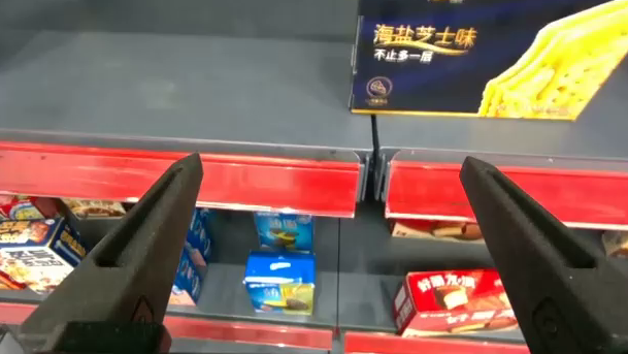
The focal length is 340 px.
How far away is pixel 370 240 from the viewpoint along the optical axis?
24.48 inches

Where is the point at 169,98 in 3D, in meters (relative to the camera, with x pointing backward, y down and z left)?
(-0.258, -0.061, 0.111)

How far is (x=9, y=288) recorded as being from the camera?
21.38 inches

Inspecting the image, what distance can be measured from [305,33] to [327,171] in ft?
0.529

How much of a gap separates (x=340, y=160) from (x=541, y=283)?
14.8cm

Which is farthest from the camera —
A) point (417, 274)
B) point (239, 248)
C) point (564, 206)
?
point (239, 248)

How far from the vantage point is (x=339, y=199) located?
0.229m

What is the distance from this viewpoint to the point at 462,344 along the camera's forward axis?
512 millimetres

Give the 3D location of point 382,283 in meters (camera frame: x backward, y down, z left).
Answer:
(-0.576, 0.181, -0.116)

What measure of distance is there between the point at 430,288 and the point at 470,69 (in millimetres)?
341

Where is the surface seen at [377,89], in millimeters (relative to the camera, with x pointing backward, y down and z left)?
(-226, -59, -43)

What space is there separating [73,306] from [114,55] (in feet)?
0.977

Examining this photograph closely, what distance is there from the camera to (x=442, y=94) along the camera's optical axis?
0.737ft

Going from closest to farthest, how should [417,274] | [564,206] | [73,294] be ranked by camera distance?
1. [73,294]
2. [564,206]
3. [417,274]

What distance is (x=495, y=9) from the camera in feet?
0.597

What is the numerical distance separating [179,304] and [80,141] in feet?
1.257

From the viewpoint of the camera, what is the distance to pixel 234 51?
0.297m

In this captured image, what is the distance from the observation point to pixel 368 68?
0.215 meters

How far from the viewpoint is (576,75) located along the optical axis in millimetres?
207

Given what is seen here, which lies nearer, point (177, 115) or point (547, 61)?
point (547, 61)

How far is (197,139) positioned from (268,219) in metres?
0.314

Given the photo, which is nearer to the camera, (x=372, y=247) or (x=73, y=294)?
(x=73, y=294)

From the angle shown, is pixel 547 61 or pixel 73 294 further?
pixel 547 61
